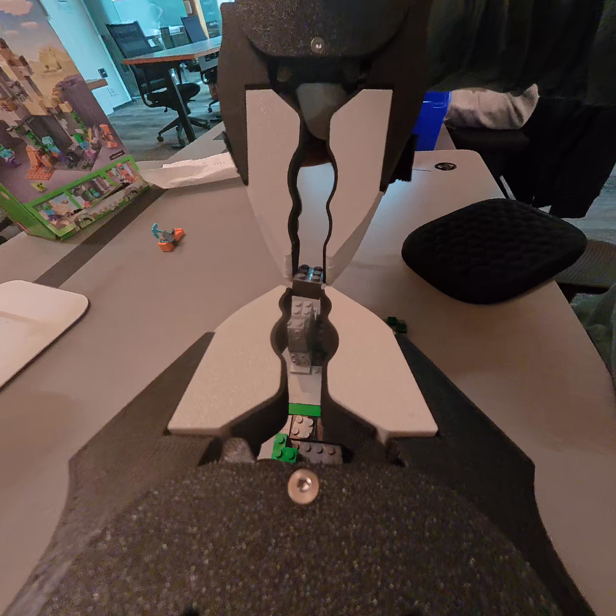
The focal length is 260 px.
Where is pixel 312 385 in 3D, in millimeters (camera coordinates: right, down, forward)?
(4, 62, 206)

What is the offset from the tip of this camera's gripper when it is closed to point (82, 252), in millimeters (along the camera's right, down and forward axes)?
(-328, -72, 233)

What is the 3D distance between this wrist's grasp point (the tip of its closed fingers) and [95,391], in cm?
21.6

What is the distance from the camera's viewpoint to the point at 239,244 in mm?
352

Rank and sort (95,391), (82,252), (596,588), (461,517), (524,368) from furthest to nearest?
(82,252) > (95,391) > (524,368) > (596,588) > (461,517)

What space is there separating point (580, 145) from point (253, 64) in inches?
38.40

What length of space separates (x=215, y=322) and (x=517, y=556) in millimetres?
258

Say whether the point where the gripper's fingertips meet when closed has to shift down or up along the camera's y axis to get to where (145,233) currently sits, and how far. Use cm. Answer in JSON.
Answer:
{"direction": "up", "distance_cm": 10.6}

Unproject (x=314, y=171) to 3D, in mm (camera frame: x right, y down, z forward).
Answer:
(12, -259, 490)

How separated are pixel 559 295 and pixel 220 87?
0.320 metres

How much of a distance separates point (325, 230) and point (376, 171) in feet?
0.778

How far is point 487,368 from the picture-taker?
206mm

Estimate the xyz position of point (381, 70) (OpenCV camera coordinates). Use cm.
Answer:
(3.2, -10.3, 11.1)

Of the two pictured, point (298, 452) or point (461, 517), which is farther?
point (298, 452)

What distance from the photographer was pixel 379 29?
0.344ft

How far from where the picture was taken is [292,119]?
4.77 inches

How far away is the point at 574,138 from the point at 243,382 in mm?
1038

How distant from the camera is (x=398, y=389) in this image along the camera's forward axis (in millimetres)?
74

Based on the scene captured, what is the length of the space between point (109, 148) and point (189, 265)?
301mm

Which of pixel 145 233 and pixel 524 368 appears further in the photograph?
pixel 145 233

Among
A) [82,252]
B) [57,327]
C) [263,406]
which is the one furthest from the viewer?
[82,252]

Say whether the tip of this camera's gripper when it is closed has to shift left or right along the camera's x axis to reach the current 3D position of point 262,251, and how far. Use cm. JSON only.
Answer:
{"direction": "left", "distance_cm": 5.7}

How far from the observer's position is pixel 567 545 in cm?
13.8

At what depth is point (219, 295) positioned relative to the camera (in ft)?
0.953

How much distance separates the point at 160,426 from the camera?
6.3 cm

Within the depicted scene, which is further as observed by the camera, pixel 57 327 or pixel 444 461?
pixel 57 327

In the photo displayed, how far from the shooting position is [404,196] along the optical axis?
39.6 centimetres
